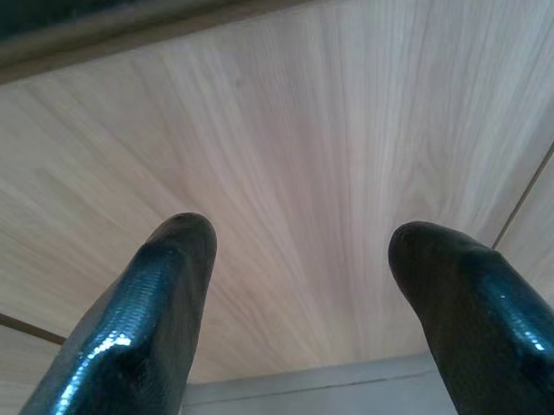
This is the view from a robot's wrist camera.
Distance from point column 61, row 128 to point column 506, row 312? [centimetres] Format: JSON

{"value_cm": 20.2}

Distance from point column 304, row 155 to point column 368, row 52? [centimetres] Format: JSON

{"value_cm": 7.1}

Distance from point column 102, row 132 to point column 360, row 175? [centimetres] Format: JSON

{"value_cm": 15.3}

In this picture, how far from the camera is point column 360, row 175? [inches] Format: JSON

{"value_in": 9.4}

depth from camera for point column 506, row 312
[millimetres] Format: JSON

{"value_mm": 59}

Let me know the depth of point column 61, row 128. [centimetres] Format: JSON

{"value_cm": 18.6}

